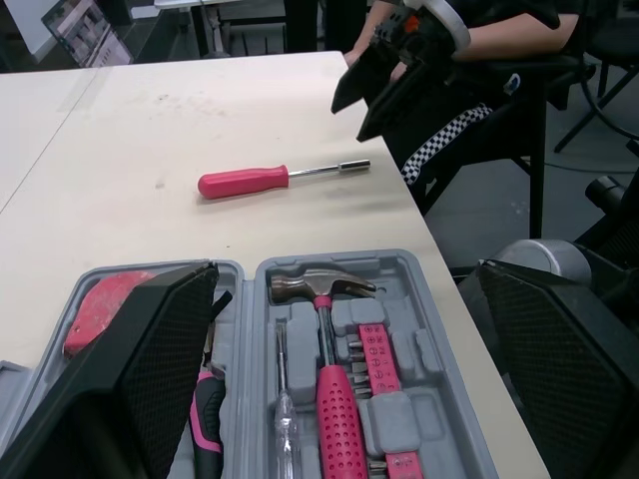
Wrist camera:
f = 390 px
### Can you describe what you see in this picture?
An open grey tool case holding a hammer and other tools sits on a pale table, with a pink-handled driver lying beyond it and a person seated next to another gripper in the background.

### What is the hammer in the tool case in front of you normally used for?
It is used for driving in nails and pulling them out.

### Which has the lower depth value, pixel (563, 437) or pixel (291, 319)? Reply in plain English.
Pixel (563, 437) and pixel (291, 319) differ in depth, and the closer of them is pixel (563, 437).

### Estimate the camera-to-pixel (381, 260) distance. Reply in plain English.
The camera is separated from pixel (381, 260) by 290mm.

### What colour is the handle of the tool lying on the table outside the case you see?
Pinkish red.

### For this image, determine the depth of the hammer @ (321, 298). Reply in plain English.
The distance between the lens and the hammer @ (321, 298) is 268mm.

